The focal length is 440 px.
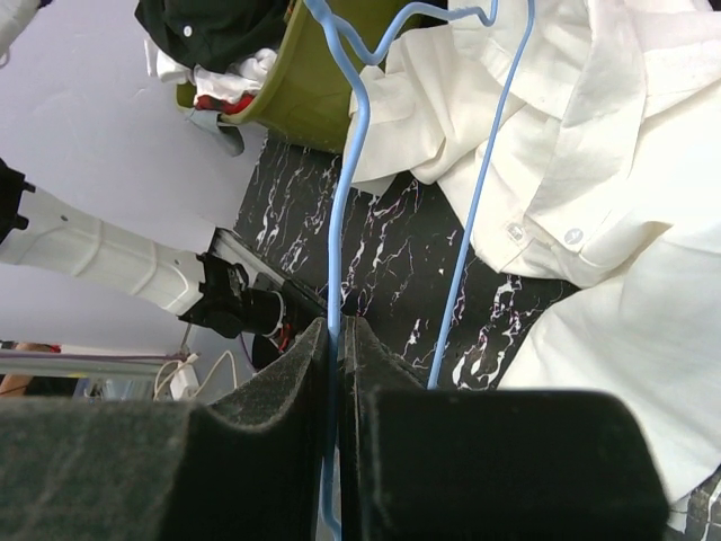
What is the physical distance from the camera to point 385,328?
47.7 centimetres

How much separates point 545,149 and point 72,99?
693mm

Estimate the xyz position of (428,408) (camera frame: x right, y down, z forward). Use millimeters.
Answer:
(6, 11, 37)

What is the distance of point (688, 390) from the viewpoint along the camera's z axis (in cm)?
24.1

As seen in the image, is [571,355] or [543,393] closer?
[543,393]

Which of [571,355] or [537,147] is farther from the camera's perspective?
[537,147]

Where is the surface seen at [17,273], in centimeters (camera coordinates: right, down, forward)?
(-55.1, -0.2, 70.2)

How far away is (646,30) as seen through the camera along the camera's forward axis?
25.4 centimetres

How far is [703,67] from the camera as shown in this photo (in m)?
0.234

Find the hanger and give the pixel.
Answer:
[336,225]

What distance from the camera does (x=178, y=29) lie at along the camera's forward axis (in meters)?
0.532

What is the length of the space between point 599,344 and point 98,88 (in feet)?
2.512

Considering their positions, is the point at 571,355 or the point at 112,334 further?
the point at 112,334

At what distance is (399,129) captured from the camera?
44.0cm

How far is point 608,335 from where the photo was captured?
26.2 centimetres

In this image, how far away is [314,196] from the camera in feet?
2.095

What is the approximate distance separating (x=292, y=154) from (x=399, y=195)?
281 mm

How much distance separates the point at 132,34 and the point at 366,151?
0.487 meters
